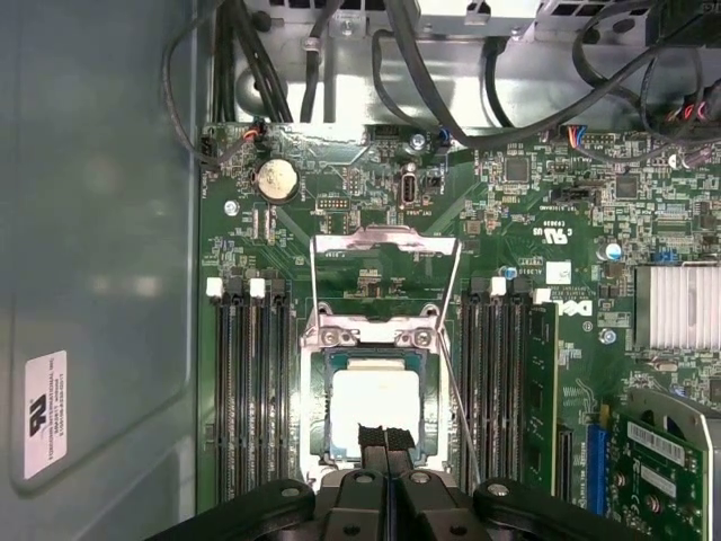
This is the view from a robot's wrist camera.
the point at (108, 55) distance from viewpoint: 14.7 centimetres.
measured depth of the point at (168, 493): 20.4 centimetres.
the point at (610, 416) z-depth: 21.9 centimetres.
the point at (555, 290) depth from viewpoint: 23.3 centimetres.
